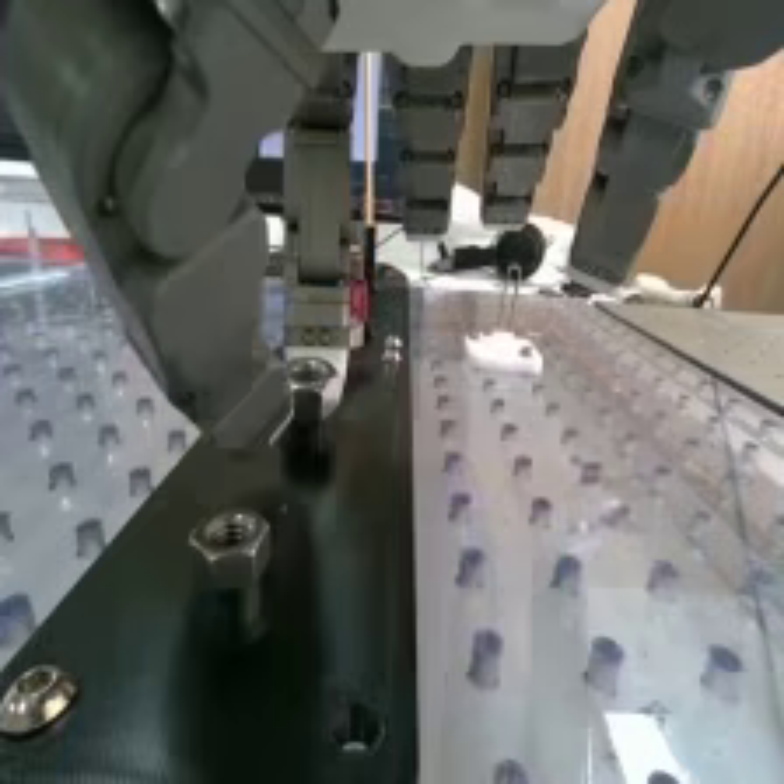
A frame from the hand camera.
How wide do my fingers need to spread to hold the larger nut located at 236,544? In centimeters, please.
The larger nut located at 236,544: about 1.3 centimetres.
